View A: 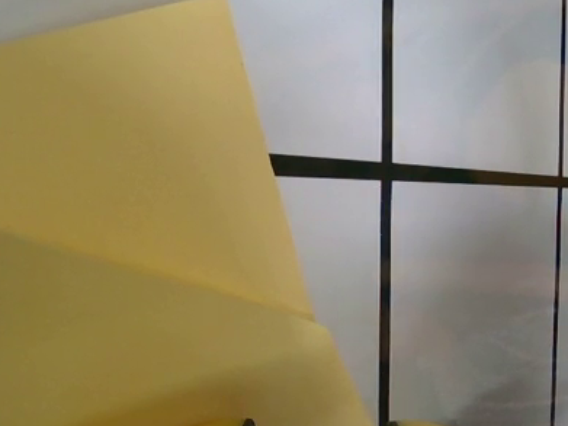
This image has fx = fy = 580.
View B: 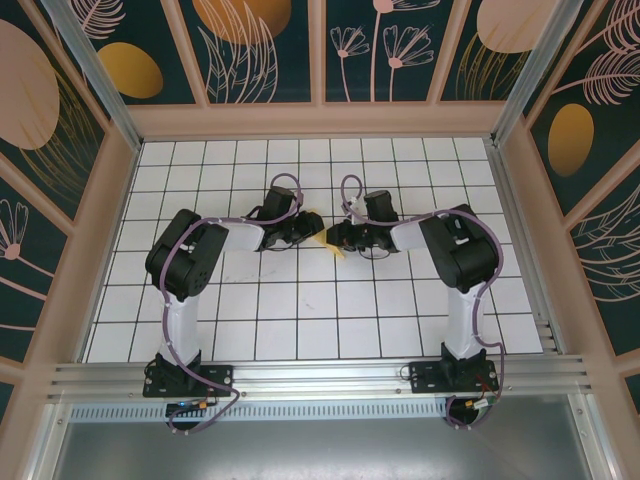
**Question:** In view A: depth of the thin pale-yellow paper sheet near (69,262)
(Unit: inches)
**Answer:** about 3.0 inches

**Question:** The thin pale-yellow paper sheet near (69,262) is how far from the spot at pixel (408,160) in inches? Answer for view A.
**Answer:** about 3.3 inches

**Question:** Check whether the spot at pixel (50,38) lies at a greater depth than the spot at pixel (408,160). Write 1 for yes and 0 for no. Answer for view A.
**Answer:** 0

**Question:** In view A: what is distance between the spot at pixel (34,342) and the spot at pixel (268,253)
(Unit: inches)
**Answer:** about 1.6 inches

